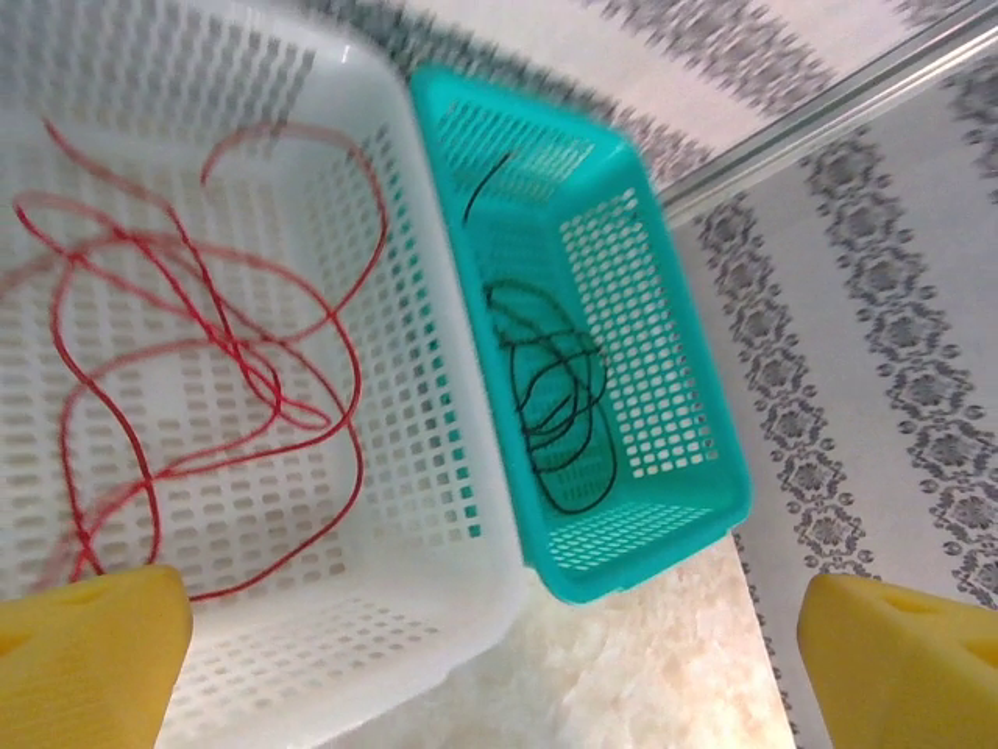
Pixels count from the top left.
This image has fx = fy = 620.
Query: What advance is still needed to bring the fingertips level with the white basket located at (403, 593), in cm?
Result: The white basket located at (403, 593): 18.0 cm.
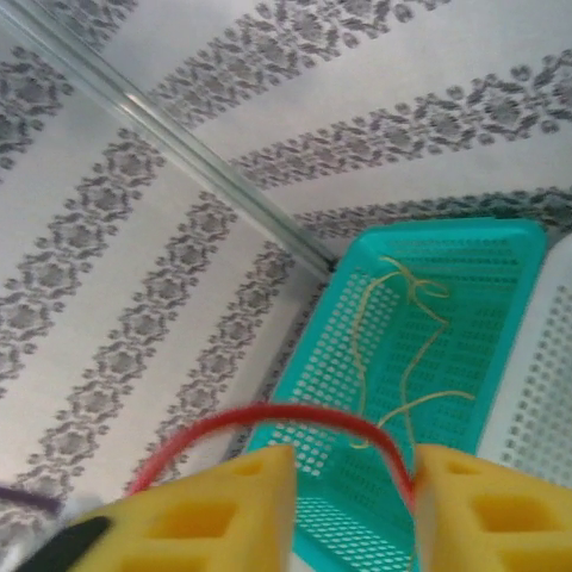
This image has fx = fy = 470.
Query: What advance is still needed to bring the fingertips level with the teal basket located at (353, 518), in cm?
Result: The teal basket located at (353, 518): 26.9 cm.
